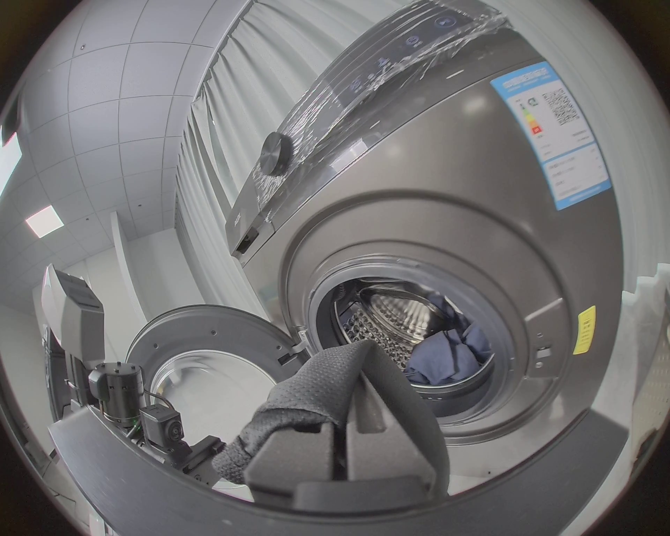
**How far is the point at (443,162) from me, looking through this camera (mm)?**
Somewhere near 120mm.

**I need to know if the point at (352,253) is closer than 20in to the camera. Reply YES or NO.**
YES

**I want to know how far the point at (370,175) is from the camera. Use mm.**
Close to 159mm.

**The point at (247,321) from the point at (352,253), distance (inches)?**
I get 9.7in.

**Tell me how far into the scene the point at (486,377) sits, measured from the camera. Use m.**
Close to 0.203m.

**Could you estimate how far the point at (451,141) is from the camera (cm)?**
It's roughly 10.9cm from the lens.

